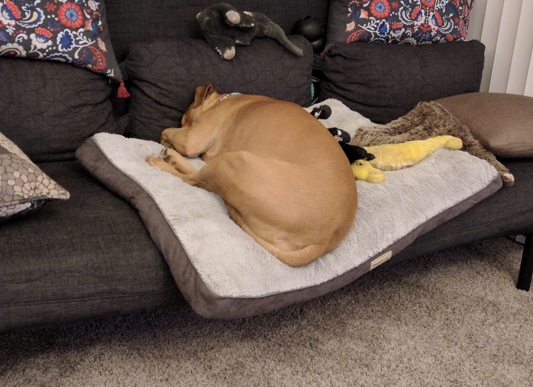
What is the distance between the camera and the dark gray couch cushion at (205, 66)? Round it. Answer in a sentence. It's roughly 2.2 meters from the lens.
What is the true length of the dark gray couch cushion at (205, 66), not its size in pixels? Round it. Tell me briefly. 0.6 meters or so.
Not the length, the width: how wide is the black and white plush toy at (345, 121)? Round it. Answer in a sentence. It measures about 0.1 meters.
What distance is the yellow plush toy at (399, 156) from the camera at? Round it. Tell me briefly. Roughly 2.0 meters.
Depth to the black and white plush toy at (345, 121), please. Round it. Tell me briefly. Roughly 2.3 meters.
